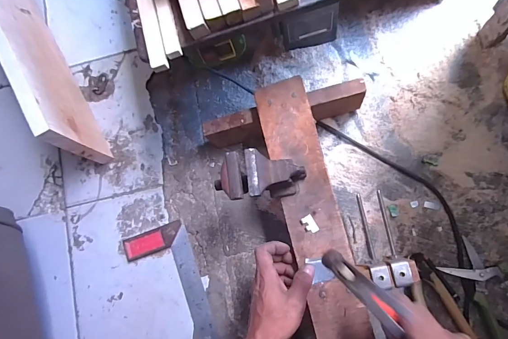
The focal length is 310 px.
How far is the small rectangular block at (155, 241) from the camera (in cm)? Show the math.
Opposite edges: (123, 248), (180, 227)
Physical size ≈ 11.4 cm
Apparent size = √((180 − 123)² + (248 − 227)²) = 61 px
Distance = focal length × physical size ÷ apparent size = 310 × 11.4 ÷ 61 = 57.9 cm
